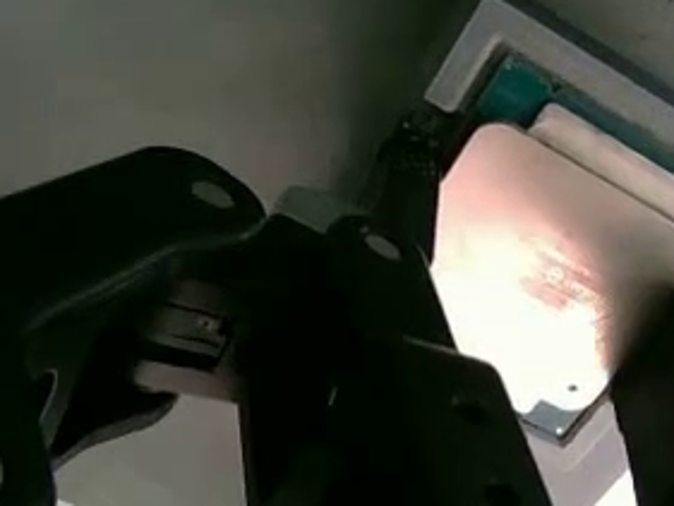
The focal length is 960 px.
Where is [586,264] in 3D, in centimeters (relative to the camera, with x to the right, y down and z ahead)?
(3.8, 0.2, 14.3)

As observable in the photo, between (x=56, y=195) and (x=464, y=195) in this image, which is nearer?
(x=56, y=195)

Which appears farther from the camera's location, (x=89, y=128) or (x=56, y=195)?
(x=89, y=128)

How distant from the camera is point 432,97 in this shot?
13.7 centimetres

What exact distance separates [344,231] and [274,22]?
0.049 meters

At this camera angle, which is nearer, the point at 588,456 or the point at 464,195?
the point at 464,195

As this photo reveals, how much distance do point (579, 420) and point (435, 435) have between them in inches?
3.36

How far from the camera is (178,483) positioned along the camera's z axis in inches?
7.76

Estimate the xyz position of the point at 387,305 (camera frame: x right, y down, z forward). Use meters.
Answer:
(0.005, 0.006, 0.100)

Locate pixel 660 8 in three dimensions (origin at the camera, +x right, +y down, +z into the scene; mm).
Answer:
(48, -36, 137)

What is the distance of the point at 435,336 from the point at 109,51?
3.21 inches

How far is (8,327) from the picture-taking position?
82 millimetres

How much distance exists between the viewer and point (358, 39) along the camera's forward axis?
0.482ft

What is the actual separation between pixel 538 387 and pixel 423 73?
0.053 metres

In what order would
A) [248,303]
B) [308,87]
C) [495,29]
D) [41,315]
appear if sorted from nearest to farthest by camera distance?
[41,315], [248,303], [495,29], [308,87]

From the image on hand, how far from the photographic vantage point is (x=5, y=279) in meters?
0.087

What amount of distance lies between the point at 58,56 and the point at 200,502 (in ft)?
0.307

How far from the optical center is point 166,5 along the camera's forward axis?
0.149m

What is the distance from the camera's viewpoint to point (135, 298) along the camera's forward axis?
0.100m

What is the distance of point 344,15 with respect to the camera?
0.478 feet

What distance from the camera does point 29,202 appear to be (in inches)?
3.85

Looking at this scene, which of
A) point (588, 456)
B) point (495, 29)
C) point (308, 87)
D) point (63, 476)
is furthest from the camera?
point (63, 476)
